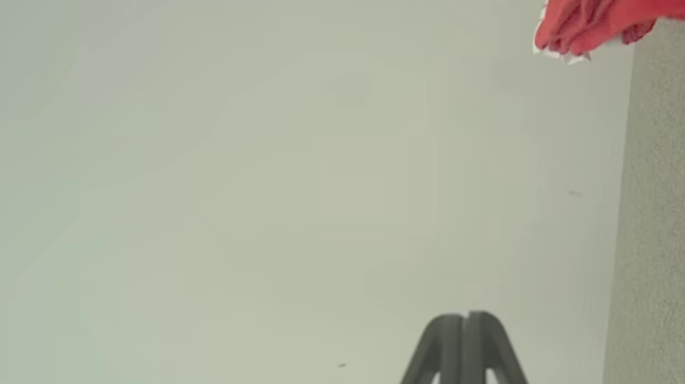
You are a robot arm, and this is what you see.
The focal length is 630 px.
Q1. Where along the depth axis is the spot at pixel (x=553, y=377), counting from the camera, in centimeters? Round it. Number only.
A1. 58

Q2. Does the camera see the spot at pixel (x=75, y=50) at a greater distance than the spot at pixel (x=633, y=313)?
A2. Yes

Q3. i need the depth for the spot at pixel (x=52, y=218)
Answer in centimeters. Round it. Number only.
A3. 61

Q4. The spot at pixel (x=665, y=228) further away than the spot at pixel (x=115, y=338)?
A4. No

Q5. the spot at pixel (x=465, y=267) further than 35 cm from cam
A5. Yes

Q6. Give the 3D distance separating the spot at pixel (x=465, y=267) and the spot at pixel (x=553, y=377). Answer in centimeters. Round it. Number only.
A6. 15

